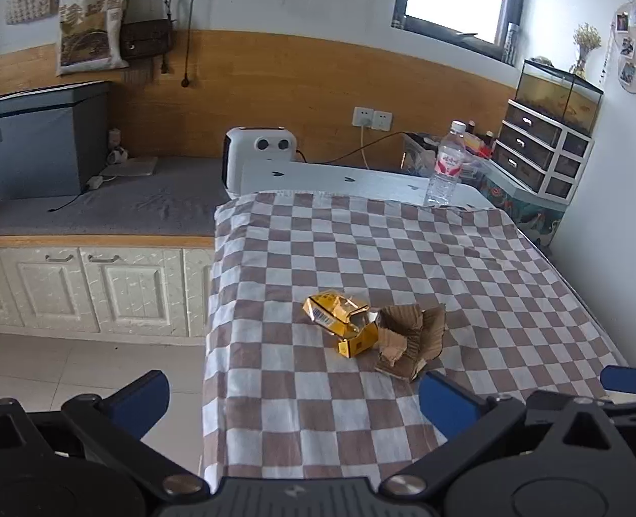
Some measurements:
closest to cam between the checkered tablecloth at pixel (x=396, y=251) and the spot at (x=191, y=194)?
the checkered tablecloth at pixel (x=396, y=251)
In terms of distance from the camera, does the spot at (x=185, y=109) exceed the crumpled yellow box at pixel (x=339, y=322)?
yes
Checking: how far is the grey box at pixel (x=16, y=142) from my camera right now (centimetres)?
94.6 cm
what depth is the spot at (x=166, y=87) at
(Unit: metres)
1.303 m
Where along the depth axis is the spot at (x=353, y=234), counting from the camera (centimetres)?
70.1 cm
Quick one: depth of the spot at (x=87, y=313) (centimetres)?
116.8 cm
